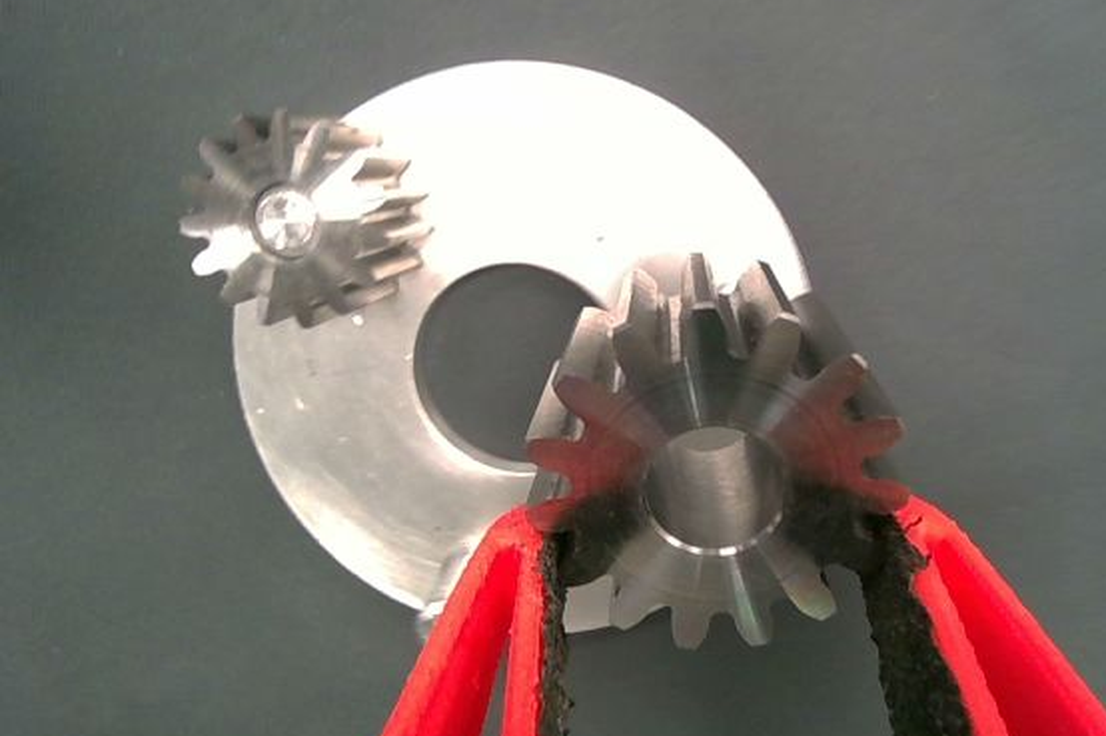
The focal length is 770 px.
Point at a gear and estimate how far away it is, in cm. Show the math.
Pixel: (304, 214)
Edges: (281, 321), (331, 119)
Apparent size = sqrt((331 - 281)**2 + (321 - 119)**2) = 208 px
Actual size ~ 4.2 cm
Depth = focal length * actual size / apparent size = 770 * 4.2 / 208 = 15.5 cm
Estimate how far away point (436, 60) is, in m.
0.173
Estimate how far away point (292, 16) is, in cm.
17.3
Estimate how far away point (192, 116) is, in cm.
17.9
